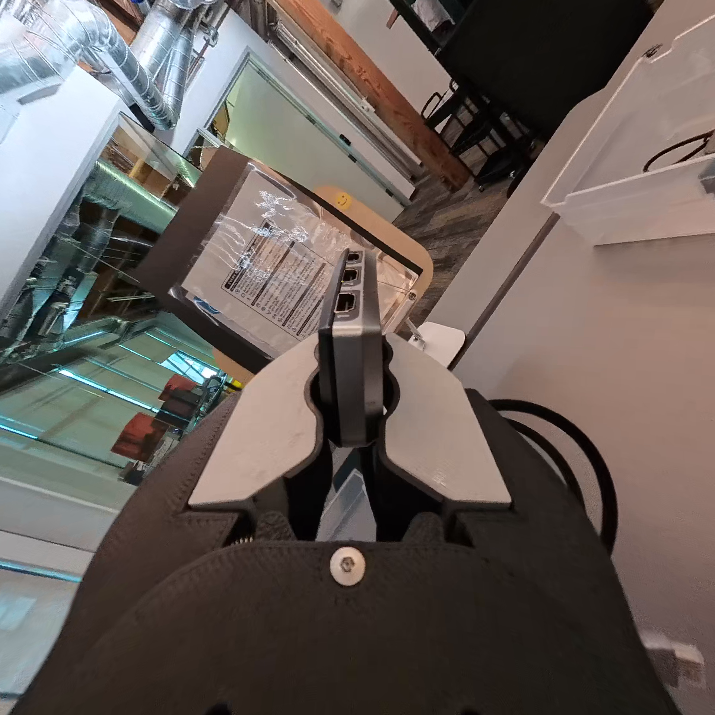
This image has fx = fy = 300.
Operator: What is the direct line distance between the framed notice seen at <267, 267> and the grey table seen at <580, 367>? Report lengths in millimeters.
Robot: 438 millimeters
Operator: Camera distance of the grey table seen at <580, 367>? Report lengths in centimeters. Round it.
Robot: 34 centimeters
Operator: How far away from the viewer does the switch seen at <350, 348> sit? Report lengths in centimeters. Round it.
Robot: 8 centimeters
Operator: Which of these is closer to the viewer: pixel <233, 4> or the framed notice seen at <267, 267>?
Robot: the framed notice seen at <267, 267>
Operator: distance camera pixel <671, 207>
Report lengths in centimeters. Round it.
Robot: 30 centimeters
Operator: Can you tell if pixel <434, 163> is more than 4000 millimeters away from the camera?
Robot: nope
